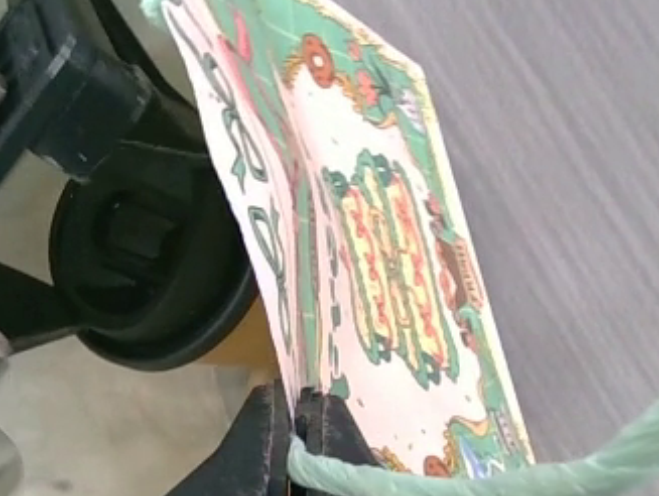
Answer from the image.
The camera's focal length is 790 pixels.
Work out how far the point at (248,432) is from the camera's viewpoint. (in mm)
around 117 mm
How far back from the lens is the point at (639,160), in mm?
around 477 mm
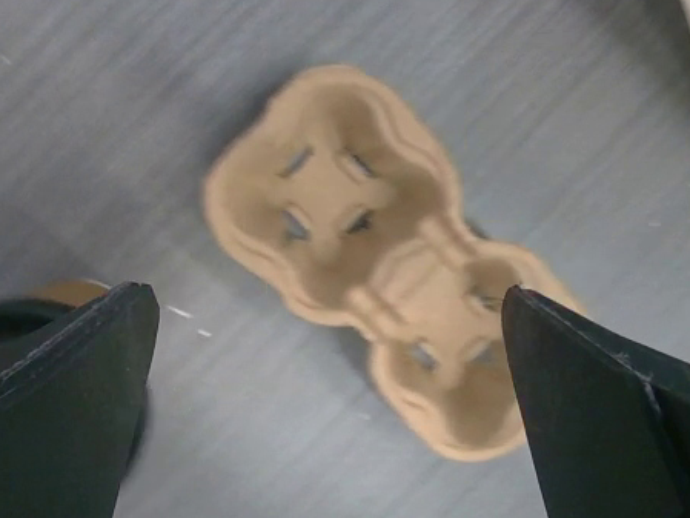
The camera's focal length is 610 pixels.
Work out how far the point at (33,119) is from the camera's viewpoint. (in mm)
around 283 mm
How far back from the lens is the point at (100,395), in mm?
around 116 mm
